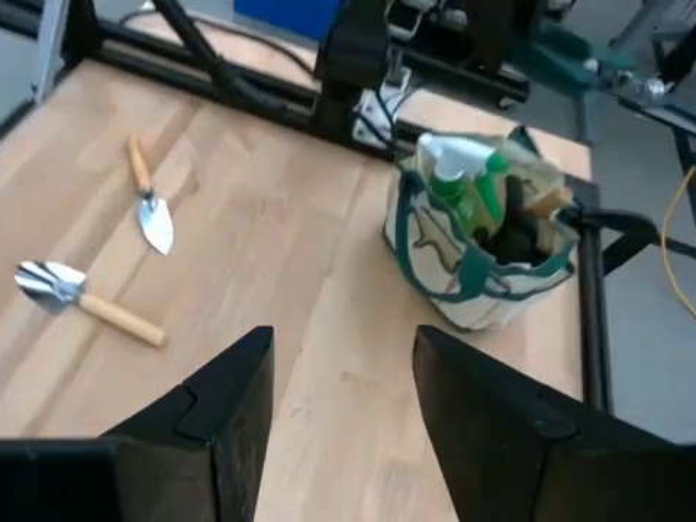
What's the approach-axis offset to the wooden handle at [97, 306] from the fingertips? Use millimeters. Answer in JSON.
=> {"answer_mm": 316}
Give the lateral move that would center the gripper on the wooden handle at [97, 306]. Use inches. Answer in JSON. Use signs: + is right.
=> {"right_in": -8.0}
